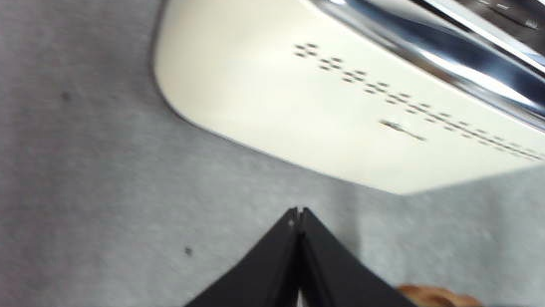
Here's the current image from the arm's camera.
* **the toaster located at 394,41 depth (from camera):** 182 mm
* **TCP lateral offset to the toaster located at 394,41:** right by 39 mm
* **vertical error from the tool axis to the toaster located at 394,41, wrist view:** up by 42 mm
